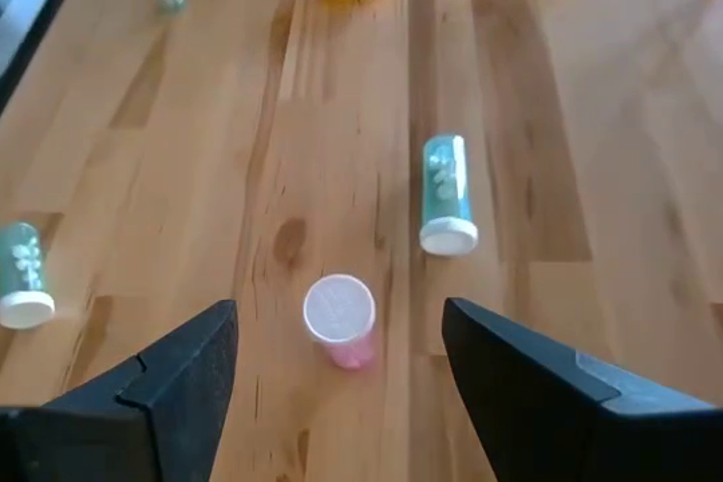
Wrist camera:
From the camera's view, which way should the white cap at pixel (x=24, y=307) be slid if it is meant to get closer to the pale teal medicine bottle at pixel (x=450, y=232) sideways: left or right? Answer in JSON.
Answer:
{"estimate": "right"}
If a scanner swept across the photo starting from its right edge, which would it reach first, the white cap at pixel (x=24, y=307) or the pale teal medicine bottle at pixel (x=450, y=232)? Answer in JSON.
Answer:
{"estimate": "the pale teal medicine bottle"}
